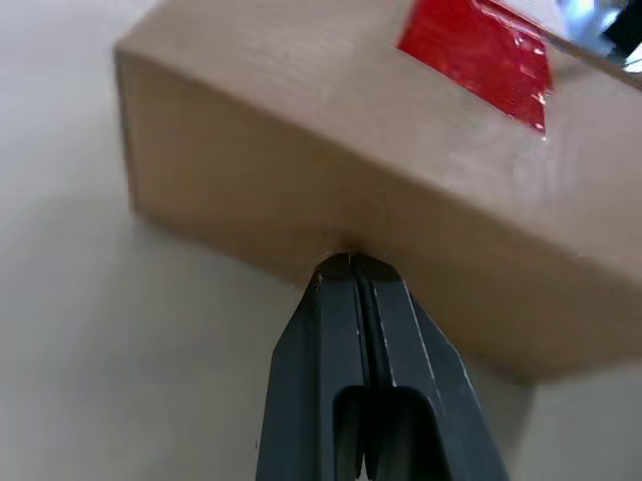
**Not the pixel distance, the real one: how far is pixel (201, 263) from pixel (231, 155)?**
From pixel (201, 263) to pixel (231, 155) it is 4.1 cm.

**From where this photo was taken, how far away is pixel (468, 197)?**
In camera coordinates, pixel (468, 197) has a depth of 7.2 cm.

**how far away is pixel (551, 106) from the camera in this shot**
Relative to the camera, pixel (551, 106) sits at a depth of 10.0 cm.

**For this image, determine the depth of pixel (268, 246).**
From where the picture was taken, pixel (268, 246) is about 10.2 cm away.

